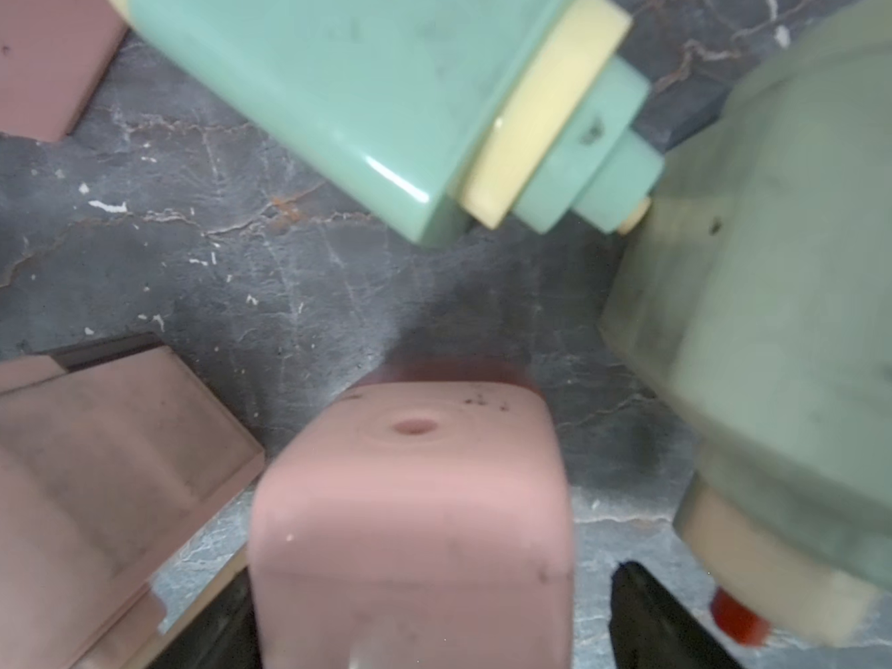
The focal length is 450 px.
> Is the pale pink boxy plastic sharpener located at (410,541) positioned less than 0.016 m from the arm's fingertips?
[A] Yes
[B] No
[B]
